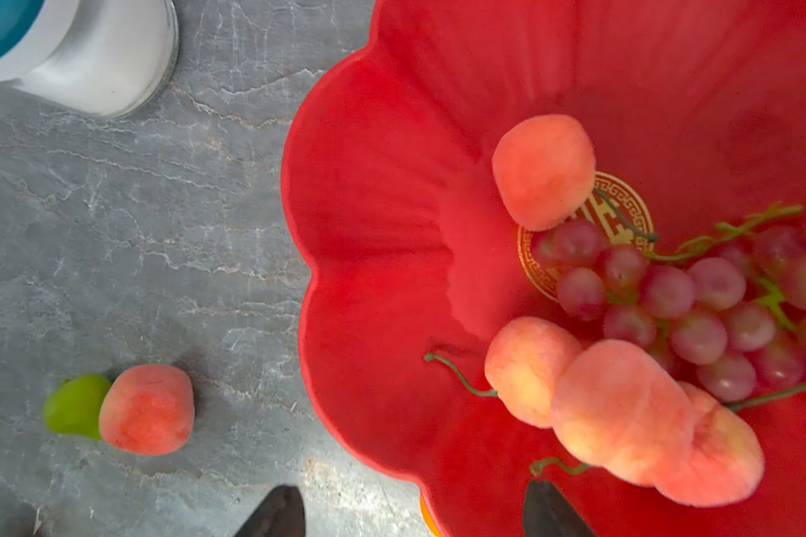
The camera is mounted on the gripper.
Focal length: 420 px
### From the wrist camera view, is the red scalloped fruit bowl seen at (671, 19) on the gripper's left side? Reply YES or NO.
NO

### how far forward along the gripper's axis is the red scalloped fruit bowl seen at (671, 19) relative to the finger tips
roughly 0.13 metres

